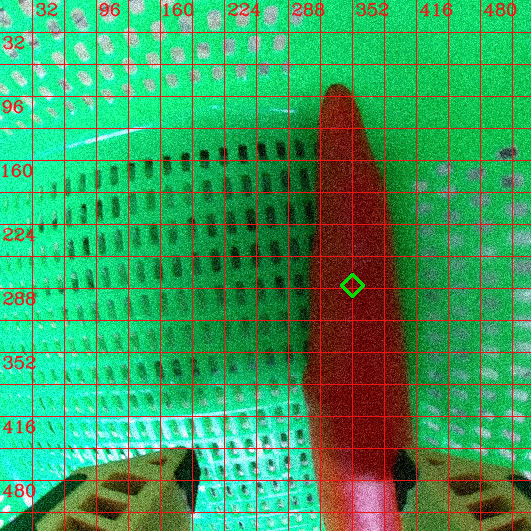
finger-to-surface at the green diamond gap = 4.7 cm
